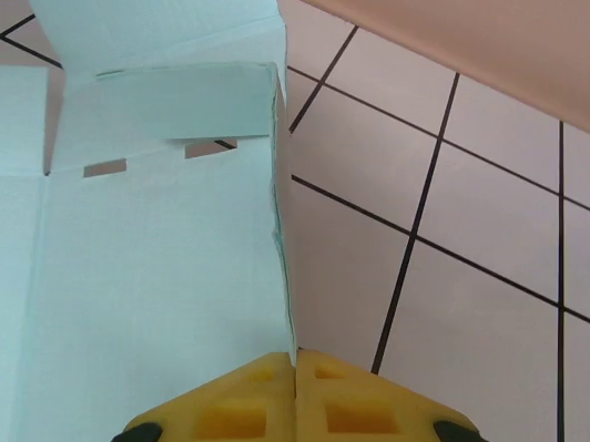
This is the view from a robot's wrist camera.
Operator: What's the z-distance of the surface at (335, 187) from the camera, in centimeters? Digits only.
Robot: 27.9
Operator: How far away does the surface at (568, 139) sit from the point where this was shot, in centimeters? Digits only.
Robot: 37.6
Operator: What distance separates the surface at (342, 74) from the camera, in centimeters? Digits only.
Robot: 34.7
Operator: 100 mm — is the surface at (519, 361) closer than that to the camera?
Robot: No
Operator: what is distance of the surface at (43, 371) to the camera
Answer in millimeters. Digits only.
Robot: 146
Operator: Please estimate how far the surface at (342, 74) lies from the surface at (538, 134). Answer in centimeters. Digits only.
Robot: 17.3
